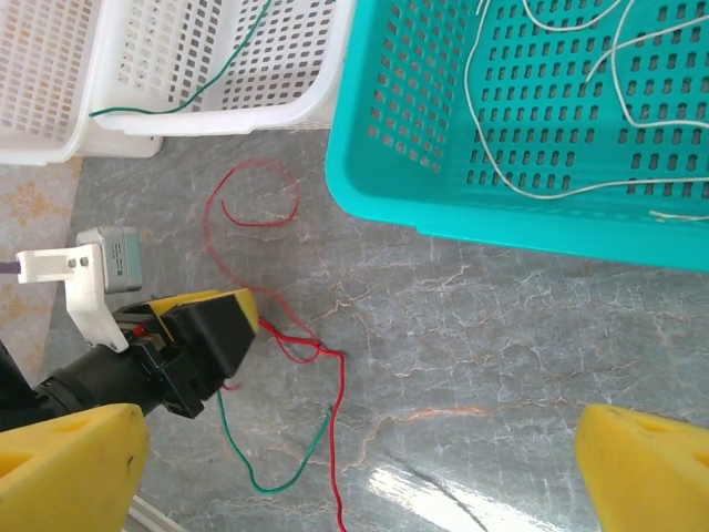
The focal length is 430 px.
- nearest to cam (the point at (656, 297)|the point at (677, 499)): The point at (677, 499)
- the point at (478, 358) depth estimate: 29.1 cm
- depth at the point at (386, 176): 25.9 cm
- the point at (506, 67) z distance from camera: 30.0 cm
